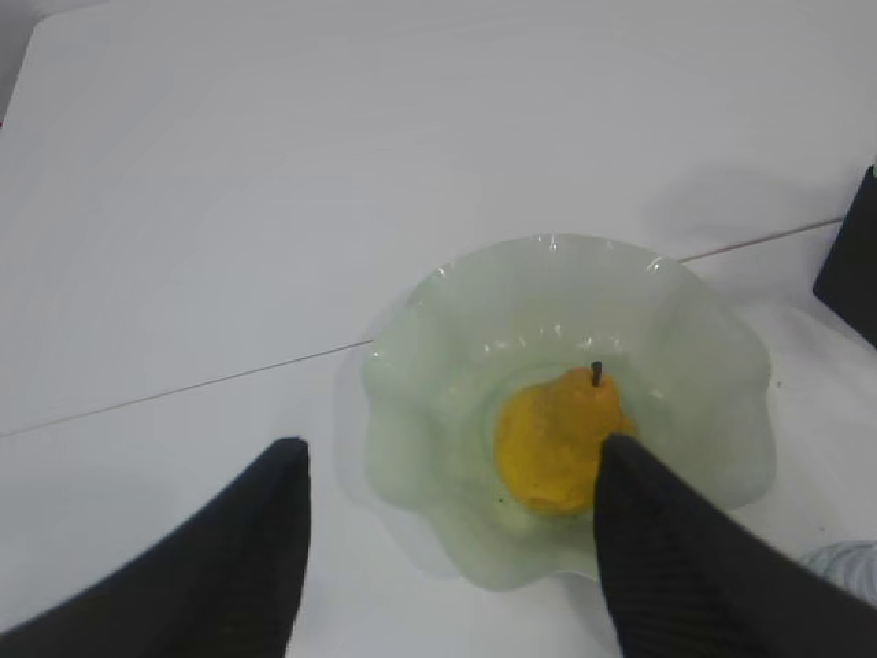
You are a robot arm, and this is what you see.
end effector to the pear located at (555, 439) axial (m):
0.183
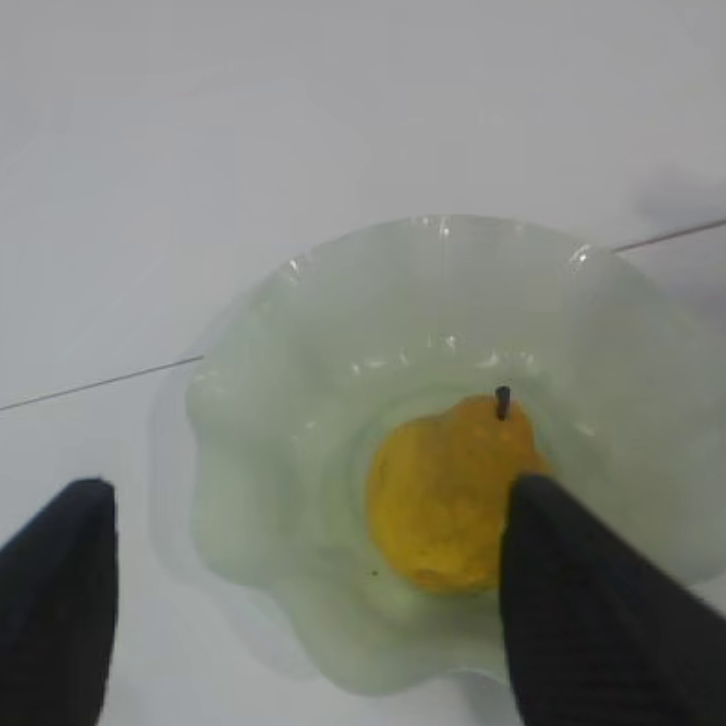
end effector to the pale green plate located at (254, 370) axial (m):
0.266
